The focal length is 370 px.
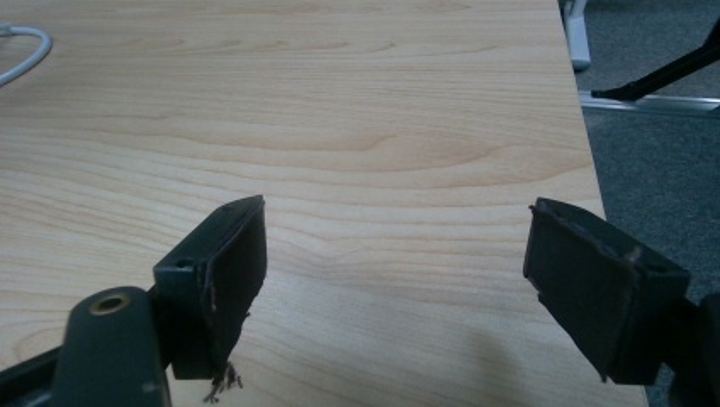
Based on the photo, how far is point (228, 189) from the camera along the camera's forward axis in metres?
0.17

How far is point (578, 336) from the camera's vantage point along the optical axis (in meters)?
0.08

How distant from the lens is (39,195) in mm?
183

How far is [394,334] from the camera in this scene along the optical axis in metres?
0.12

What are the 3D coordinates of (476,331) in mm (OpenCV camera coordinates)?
(38, 41, 118)

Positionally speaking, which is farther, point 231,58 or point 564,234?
point 231,58

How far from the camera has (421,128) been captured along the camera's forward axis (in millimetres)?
189

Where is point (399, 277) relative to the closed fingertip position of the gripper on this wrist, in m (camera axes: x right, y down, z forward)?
(0.006, 0.020, 0.021)

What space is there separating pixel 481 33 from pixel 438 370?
224 millimetres

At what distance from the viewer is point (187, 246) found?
7.1cm

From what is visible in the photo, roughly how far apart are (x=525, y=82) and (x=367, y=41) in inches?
4.35

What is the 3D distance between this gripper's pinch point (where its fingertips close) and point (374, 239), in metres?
0.03

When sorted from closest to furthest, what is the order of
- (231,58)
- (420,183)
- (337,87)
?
(420,183)
(337,87)
(231,58)

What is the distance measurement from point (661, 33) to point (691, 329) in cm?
180.0

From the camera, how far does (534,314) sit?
120 mm

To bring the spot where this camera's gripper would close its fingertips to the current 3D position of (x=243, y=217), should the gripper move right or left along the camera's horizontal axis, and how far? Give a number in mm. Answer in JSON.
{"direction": "left", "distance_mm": 36}

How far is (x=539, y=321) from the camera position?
118mm

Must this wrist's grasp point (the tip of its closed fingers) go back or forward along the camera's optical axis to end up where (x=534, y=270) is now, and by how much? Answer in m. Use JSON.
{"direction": "back", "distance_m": 0.018}

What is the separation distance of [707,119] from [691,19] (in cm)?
64.8

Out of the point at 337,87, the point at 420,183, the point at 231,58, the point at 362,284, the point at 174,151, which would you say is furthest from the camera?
the point at 231,58

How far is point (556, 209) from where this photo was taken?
0.09 m

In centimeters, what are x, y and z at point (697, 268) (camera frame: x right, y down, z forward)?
(70.2, 13.7, 76.2)

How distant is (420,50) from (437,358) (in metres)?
0.20

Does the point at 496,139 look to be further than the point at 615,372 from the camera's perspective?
Yes

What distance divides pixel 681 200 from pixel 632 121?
0.989 ft

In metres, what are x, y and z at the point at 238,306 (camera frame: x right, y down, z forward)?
(-0.026, 0.023, 0.081)

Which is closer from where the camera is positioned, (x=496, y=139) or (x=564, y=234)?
(x=564, y=234)
